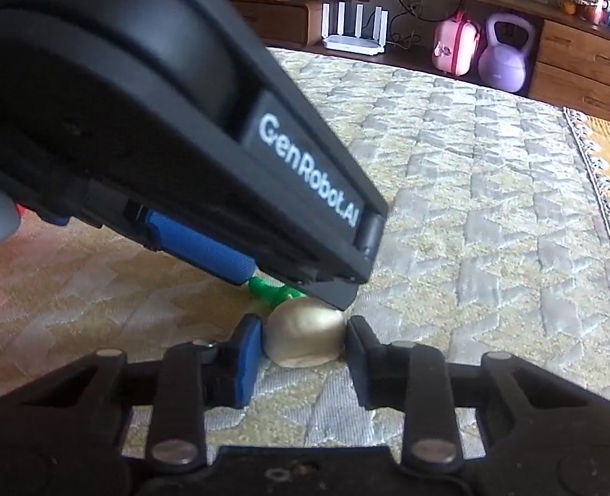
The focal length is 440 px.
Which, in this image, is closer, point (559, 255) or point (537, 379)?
point (537, 379)

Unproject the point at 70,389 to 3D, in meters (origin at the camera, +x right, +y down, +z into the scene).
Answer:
(-0.047, 0.029, 0.076)

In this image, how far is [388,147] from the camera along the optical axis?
29.9cm

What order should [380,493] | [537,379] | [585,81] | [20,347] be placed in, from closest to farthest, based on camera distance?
[380,493]
[537,379]
[20,347]
[585,81]

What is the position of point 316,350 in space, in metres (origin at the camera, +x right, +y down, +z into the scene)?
(0.004, 0.033, 0.142)

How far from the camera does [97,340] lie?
16.7 centimetres

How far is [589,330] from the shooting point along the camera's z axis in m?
0.175

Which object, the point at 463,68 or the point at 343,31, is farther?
the point at 343,31

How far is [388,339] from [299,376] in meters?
0.039

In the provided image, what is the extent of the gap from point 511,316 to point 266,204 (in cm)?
16.2

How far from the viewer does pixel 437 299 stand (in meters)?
0.192

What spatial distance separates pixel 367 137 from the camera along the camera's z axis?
30.8 centimetres

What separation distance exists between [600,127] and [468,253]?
289mm

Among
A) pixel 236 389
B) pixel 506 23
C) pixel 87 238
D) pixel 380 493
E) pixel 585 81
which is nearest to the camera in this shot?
pixel 380 493

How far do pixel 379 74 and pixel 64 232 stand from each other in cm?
33.3

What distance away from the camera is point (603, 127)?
1.186ft

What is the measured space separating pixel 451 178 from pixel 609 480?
246 millimetres

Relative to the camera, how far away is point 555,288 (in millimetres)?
196

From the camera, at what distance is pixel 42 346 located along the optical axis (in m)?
0.161

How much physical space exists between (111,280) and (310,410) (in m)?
0.111

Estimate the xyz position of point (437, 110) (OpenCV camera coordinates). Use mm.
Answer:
(114, -117, 355)

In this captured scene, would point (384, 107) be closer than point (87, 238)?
No

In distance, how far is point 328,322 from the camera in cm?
14.1
